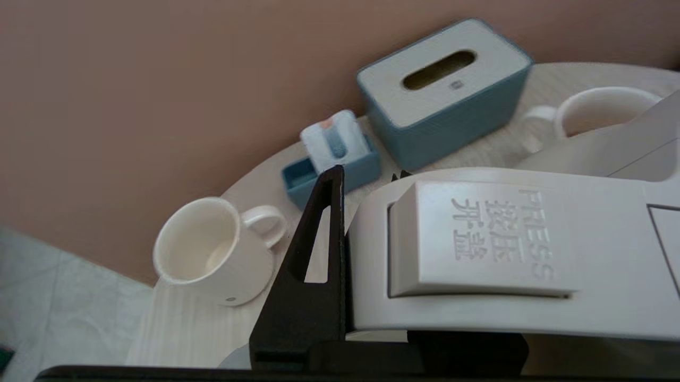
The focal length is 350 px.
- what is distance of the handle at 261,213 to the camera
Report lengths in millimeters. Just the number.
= 362
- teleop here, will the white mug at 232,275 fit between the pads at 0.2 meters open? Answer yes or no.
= Yes
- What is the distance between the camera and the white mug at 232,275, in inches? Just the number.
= 13.4
